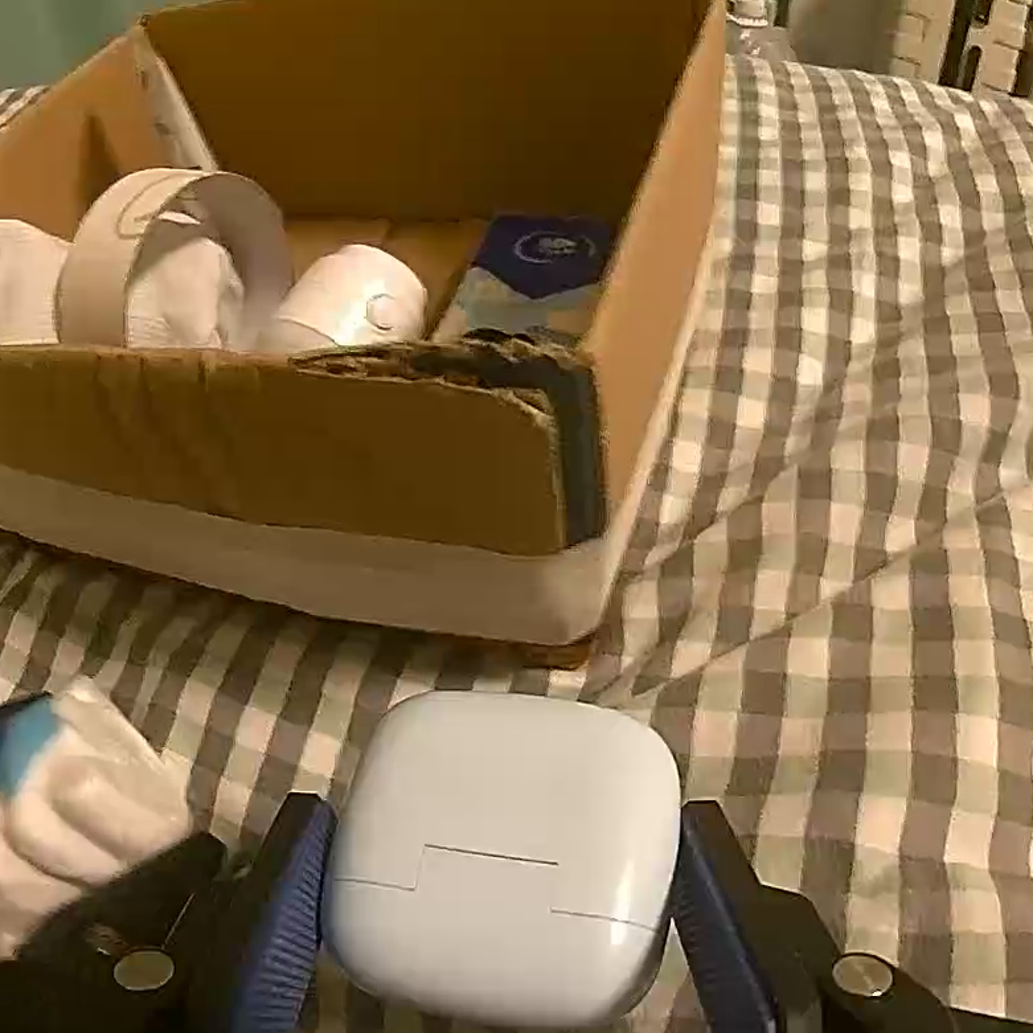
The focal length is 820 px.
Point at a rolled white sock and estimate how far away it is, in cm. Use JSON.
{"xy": [1, 279], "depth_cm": 20.0}
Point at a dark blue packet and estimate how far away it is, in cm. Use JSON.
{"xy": [537, 266], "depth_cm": 25.1}
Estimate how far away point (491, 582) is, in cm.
17.3
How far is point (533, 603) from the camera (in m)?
0.178
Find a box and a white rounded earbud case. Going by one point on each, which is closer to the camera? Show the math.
Box: at (292, 458), depth ~ 14.7 cm
White rounded earbud case: at (504, 855), depth ~ 10.0 cm
Compare the depths: 10.0 < 14.7
Closer to the camera: white rounded earbud case
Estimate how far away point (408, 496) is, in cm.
15.0
